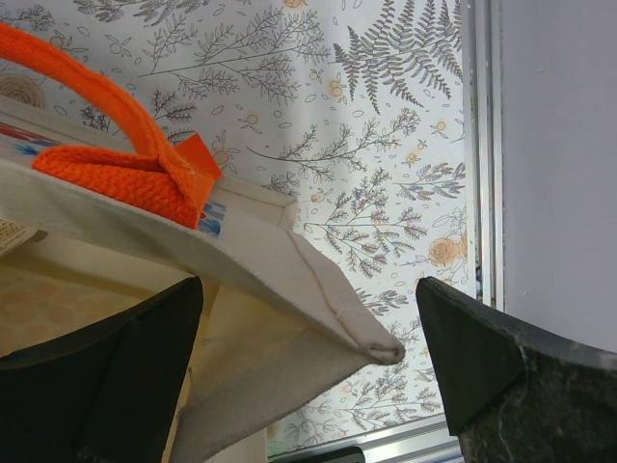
Is the surface at column 237, row 140 nearer the camera than the surface at column 503, row 379 is? Answer: no
Report the depth difference of the surface at column 101, row 296 with respect to the surface at column 480, row 316. (Unit: centimetres) Answer: 20
Work out how far the surface at column 26, row 271 is from the camera's viewpoint. (Unit: centimetres) Answer: 29
Need depth of the surface at column 349, row 20 from the camera. (Unit: centimetres) Answer: 32
